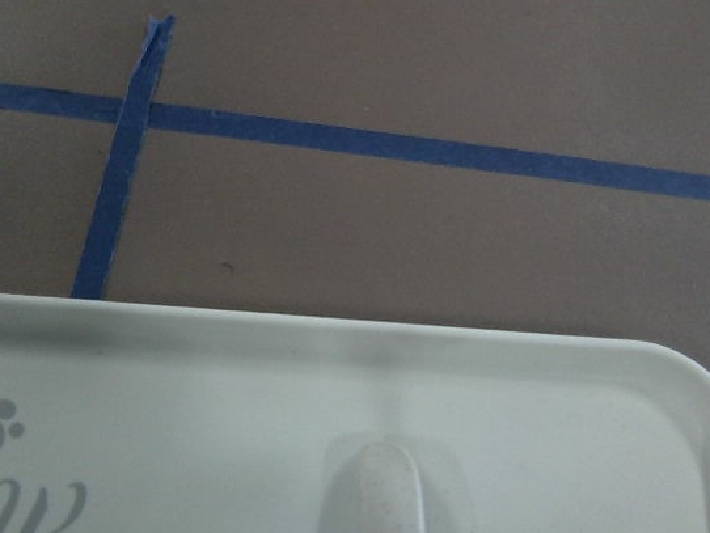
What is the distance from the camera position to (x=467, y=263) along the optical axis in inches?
7.88

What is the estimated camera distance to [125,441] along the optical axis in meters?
0.172

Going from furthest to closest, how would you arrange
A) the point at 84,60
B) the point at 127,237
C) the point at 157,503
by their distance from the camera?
the point at 84,60
the point at 127,237
the point at 157,503

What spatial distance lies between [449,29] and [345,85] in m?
0.048

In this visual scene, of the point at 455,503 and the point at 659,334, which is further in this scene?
the point at 659,334

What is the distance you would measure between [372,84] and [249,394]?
4.63 inches

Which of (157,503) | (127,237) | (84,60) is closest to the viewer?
(157,503)

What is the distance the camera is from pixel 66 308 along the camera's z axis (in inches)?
6.88

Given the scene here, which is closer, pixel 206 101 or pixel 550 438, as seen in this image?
pixel 550 438

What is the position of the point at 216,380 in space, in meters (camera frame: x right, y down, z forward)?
(-0.041, 0.034, 0.180)

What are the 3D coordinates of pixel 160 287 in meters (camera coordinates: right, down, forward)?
(-0.061, 0.007, 0.190)

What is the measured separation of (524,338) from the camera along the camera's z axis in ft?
0.600

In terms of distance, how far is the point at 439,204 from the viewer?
206mm

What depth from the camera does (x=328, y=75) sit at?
0.723 feet

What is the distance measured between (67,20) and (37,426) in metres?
0.144

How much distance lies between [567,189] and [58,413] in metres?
0.178

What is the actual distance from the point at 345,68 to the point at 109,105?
84 millimetres

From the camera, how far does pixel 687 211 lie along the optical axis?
212mm

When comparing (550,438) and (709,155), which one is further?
(709,155)

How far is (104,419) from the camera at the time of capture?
0.174m

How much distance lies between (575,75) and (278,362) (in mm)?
152

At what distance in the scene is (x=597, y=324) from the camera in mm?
196

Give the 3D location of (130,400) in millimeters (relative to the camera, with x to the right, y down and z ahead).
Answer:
(-65, 39, 176)
